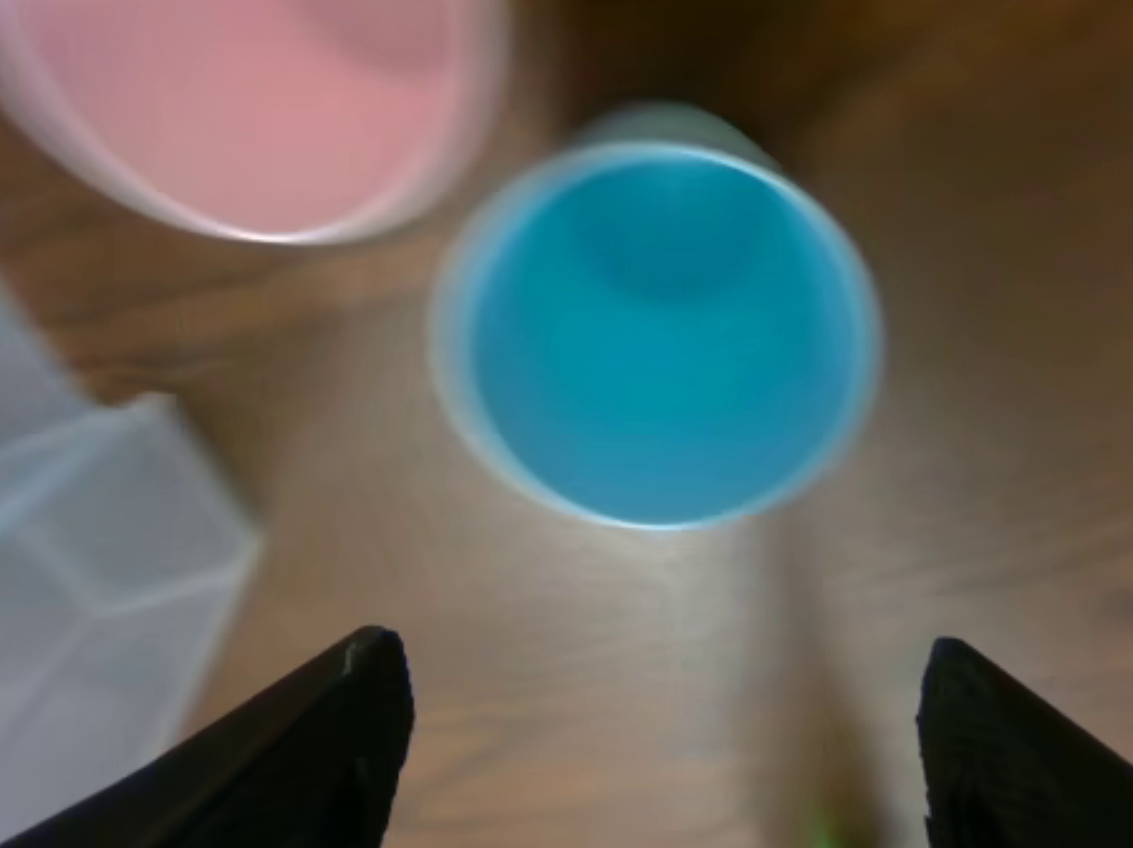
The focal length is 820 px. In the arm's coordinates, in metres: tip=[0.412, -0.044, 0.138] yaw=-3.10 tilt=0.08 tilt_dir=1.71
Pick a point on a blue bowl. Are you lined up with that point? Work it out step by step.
Blue bowl: at (657, 314)
Spot straight below the gripper: (653, 285)
Error right in the picture ≈ 0.002 m
Error up in the picture ≈ -0.006 m
Picture right, in the arm's axes = (cos(yaw), sin(yaw)) = (cos(-3.10), sin(-3.10)) = (-0.999, -0.042)
Picture up, in the arm's axes = (-sin(yaw), cos(yaw)) = (0.042, -0.999)
Move = error right * picture right + error up * picture up = 0.002 * (-0.999, -0.042) + (-0.006) * (0.042, -0.999) = (-0.002, 0.006) m
Target = tip + move = (0.412, -0.044) + (-0.002, 0.006) = (0.410, -0.038) m
Distance to move = sqrt((-0.002)^2 + 0.006^2) = 0.006 m
Lined up (within 0.02 m)? 0.006 < 0.02, so yes
